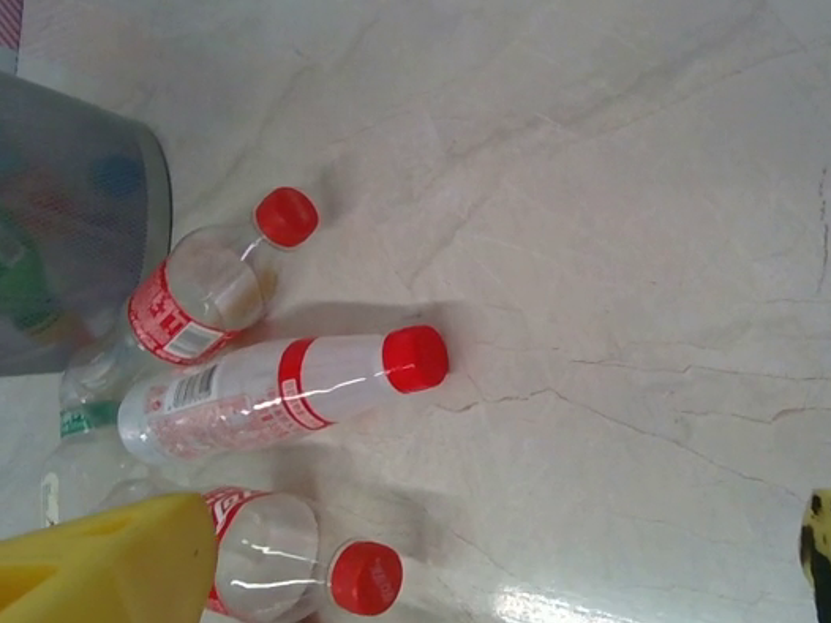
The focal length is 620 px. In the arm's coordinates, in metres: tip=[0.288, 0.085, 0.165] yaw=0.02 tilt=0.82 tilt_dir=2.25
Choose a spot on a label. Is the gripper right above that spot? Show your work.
Label: pixel (165, 328)
Spot straight below the gripper: (743, 442)
Offset right in the picture ≈ -0.299 m
Offset up in the picture ≈ 0.055 m
Picture right, in the arm's axes = (cos(yaw), sin(yaw)) = (cos(0.02), sin(0.02)) = (1.000, 0.020)
Picture up, in the arm's axes = (-sin(yaw), cos(yaw)) = (-0.020, 1.000)
Move = offset right * picture right + offset up * picture up = -0.299 * (1.000, 0.020) + 0.055 * (-0.020, 1.000) = (-0.300, 0.049) m
New position = tip + move = (0.288, 0.085) + (-0.300, 0.049) = (-0.012, 0.134) m
Distance to move = sqrt((-0.300)^2 + 0.049^2) = 0.304 m
Lined up (within 0.02 m)? 0.304 >= 0.02, so no
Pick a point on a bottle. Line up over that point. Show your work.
Bottle: pixel (274, 391)
Spot straight below the gripper: (743, 442)
Offset right in the picture ≈ -0.207 m
Offset up in the picture ≈ 0.019 m
Picture right, in the arm's axes = (cos(yaw), sin(yaw)) = (cos(0.02), sin(0.02)) = (1.000, 0.020)
Picture up, in the arm's axes = (-sin(yaw), cos(yaw)) = (-0.020, 1.000)
Move = offset right * picture right + offset up * picture up = -0.207 * (1.000, 0.020) + 0.019 * (-0.020, 1.000) = (-0.207, 0.015) m
New position = tip + move = (0.288, 0.085) + (-0.207, 0.015) = (0.081, 0.100) m
Distance to move = sqrt((-0.207)^2 + 0.015^2) = 0.208 m
Lined up to begin with (within 0.02 m)? 0.208 >= 0.02, so no
